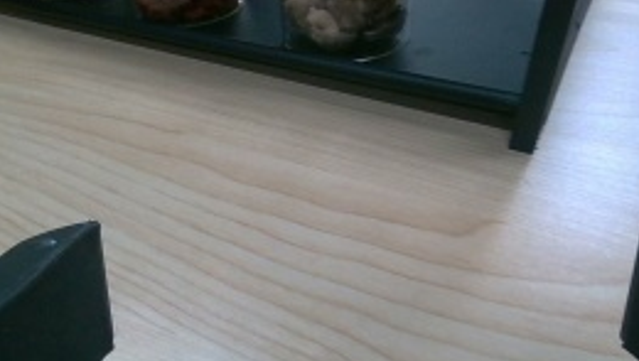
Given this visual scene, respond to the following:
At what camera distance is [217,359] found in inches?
5.72

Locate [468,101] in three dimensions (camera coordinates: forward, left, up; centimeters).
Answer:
(21.9, -6.1, 3.2)

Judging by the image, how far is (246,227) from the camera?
186mm

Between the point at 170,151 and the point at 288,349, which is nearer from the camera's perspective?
the point at 288,349

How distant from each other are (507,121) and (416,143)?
0.138 ft

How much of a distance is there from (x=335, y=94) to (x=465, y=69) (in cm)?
6.0

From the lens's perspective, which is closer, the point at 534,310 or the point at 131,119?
the point at 534,310

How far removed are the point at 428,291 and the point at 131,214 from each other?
4.26 inches

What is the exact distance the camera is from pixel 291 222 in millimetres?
186

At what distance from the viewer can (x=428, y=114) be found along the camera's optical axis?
237 mm

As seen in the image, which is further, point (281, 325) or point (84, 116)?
point (84, 116)

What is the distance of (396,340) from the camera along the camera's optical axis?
0.148m

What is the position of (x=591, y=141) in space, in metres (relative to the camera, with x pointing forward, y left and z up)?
(0.218, -0.111, 0.016)

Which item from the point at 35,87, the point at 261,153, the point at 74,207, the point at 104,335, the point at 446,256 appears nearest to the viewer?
the point at 104,335

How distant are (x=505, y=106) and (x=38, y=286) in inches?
7.33

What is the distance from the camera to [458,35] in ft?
0.883

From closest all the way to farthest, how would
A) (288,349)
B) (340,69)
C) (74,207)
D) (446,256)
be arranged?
(288,349) < (446,256) < (74,207) < (340,69)

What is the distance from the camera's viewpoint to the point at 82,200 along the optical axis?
20.0 cm

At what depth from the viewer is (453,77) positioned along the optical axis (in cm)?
23.7

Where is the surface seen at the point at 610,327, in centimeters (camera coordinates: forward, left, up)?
(14.9, -8.3, -4.2)

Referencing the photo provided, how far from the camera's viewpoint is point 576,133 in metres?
0.222

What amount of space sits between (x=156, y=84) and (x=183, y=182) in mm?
82

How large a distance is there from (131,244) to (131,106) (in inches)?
3.62
